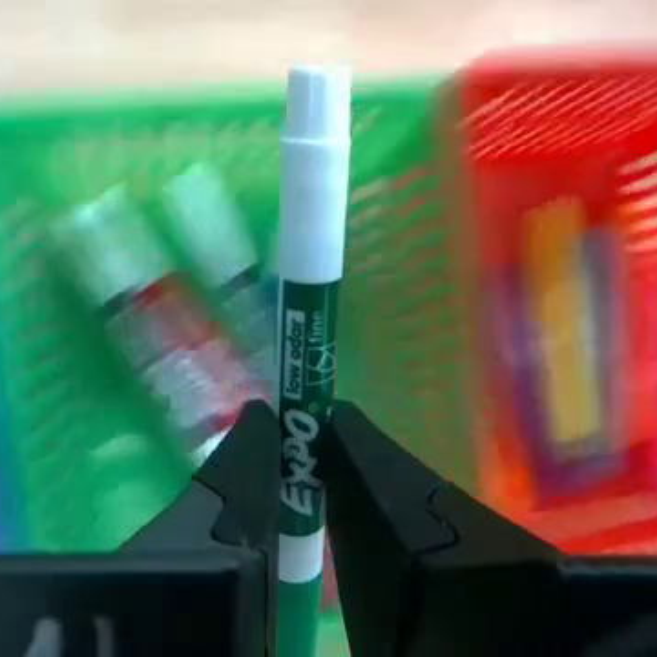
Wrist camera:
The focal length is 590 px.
If this photo were flipped left-to-right, on which side would the green basket at (93, 462) appear, right or left? Answer in JSON.
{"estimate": "right"}
Splitting the photo down the middle, which half would be safe to throw away if the part of the green basket at (93, 462) is needed, left or right? Answer in JSON.
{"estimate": "right"}
If this photo were mirrored left to right, would the white cap at (207, 221) end up on the right half? Answer in JSON.
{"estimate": "yes"}
